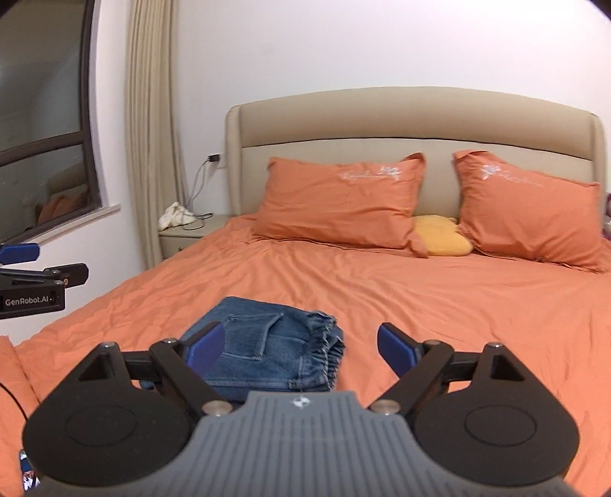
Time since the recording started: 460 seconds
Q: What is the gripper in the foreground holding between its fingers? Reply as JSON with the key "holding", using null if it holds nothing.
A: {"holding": null}
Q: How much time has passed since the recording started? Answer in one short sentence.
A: 460 seconds have passed since the recording started.
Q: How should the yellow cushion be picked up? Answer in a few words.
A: Squeeze it gently and lift.
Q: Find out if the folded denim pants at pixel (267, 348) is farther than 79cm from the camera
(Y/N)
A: N
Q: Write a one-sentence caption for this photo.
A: An open gripper faces a bed with a folded denim garment lying on it.
